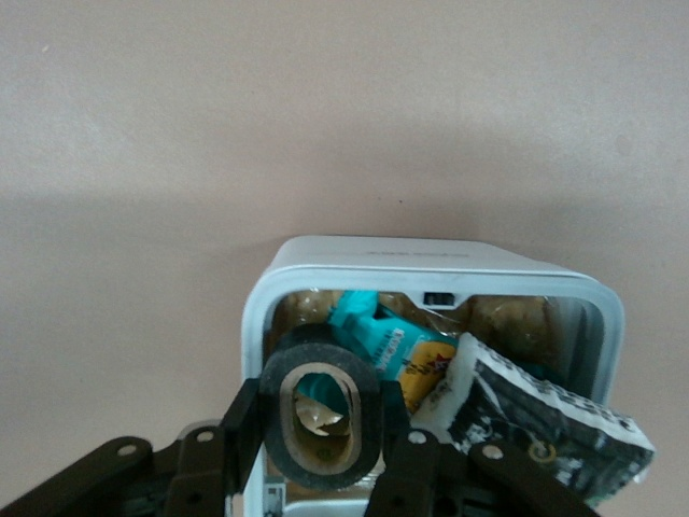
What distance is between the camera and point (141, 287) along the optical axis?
0.264 meters

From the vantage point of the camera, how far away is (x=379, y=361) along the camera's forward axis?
16.9 centimetres

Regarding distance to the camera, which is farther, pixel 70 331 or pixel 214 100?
pixel 70 331

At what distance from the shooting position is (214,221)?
259 millimetres

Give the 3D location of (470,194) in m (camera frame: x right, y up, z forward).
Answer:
(0.079, 0.044, 0.267)

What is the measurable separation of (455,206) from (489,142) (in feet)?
0.145

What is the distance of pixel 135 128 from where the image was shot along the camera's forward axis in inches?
9.62

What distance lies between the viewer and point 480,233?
27.3 cm

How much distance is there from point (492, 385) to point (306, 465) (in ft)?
0.241

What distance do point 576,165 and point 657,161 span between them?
0.055m

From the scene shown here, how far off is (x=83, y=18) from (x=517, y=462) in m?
0.295

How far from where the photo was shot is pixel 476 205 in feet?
0.880

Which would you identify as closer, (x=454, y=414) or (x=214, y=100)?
(x=454, y=414)

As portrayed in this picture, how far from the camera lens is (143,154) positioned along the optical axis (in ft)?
0.813

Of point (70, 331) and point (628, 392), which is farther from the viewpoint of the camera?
point (628, 392)

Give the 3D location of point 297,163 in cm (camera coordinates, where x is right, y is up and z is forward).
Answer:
(-3.1, 6.1, 25.5)

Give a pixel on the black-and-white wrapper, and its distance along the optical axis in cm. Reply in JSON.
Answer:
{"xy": [550, 415], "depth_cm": 14.6}

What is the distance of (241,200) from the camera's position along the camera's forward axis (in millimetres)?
257
